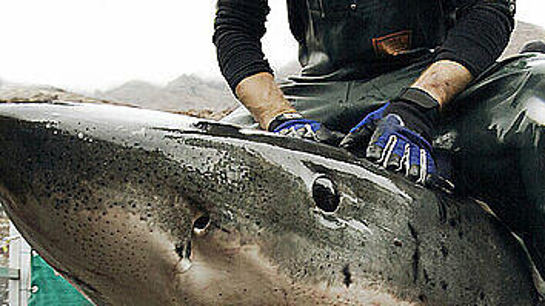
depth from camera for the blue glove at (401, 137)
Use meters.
1.70m.
